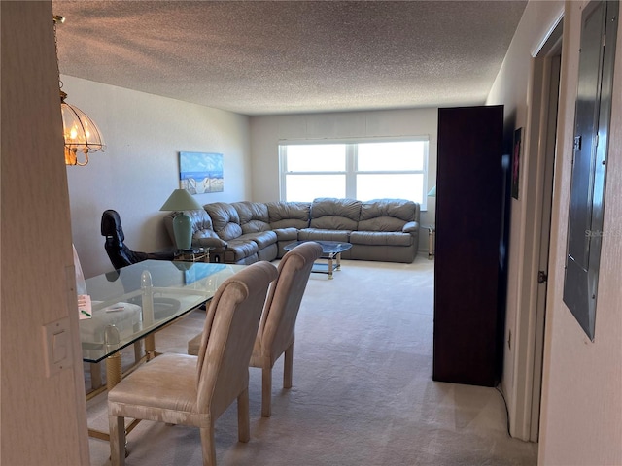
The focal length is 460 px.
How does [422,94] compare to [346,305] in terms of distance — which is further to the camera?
[422,94]

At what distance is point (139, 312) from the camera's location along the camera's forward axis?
96.5 inches

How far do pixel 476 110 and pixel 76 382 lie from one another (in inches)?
99.9

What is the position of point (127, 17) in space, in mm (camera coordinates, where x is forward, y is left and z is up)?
(2689, 1075, 1263)

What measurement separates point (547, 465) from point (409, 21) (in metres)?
2.45

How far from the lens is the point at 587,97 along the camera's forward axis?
41.1 inches

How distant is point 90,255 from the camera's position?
4.73 metres

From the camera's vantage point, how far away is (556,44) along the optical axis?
1847mm

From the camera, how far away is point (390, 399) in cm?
279

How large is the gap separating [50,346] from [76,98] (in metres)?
4.19

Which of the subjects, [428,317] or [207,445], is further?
[428,317]

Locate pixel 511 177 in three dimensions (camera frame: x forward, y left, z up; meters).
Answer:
(2.75, -1.20, 0.33)

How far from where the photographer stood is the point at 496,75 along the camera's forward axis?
4480 mm

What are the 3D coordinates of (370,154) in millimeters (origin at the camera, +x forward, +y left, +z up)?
(7652, -998, 1306)

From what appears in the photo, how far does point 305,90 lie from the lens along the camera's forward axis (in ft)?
17.3

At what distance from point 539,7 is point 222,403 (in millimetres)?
2239

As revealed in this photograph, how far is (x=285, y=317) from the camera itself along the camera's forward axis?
8.58ft

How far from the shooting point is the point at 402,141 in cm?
736

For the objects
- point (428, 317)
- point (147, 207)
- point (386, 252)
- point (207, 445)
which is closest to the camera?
point (207, 445)

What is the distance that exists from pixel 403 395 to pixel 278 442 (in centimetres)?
88

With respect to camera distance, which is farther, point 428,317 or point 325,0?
point 428,317

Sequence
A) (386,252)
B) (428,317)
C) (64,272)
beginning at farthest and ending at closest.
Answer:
(386,252) → (428,317) → (64,272)

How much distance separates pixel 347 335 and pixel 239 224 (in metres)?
3.60
